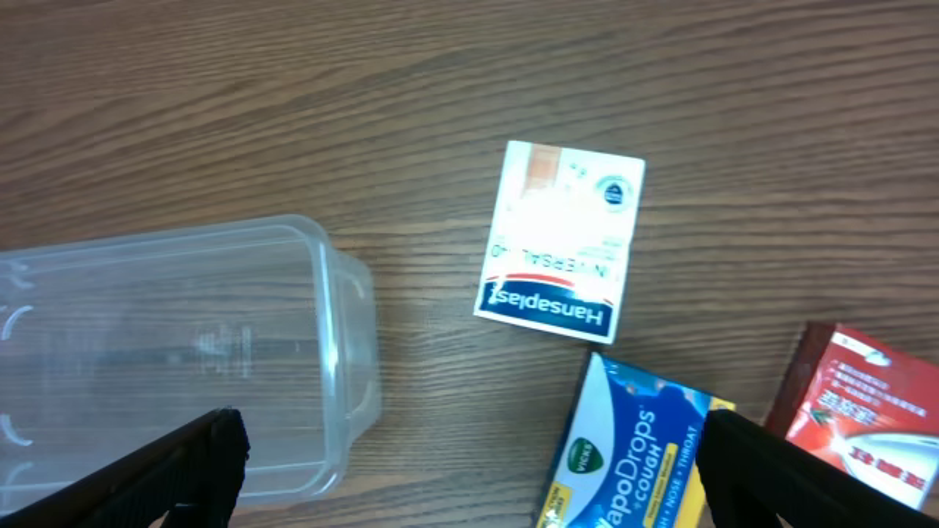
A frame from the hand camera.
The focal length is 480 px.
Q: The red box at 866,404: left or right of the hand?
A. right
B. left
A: A
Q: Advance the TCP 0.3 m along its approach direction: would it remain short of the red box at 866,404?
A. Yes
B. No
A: B
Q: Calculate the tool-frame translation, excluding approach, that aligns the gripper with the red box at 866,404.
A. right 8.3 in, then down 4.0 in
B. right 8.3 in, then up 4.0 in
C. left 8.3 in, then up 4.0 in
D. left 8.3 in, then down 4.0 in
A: A
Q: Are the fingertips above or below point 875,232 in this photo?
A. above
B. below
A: B
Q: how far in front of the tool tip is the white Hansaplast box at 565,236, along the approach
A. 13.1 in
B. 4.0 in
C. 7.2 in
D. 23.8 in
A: C
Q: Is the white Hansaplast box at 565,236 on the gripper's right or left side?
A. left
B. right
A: B
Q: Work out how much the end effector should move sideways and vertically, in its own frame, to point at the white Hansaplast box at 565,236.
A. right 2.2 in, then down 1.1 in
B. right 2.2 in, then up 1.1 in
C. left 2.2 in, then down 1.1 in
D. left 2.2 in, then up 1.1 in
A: A
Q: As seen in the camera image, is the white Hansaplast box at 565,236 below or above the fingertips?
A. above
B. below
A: A
